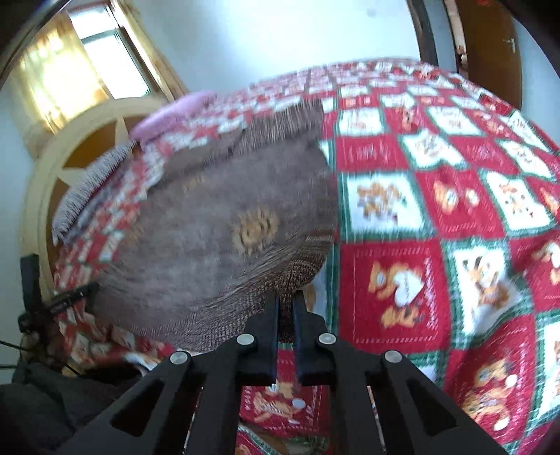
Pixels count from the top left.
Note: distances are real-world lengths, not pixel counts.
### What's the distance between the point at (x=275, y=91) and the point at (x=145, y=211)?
27.5 inches

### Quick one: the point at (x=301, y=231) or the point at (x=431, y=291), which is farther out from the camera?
the point at (x=301, y=231)

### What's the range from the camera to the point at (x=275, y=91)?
28.8 inches

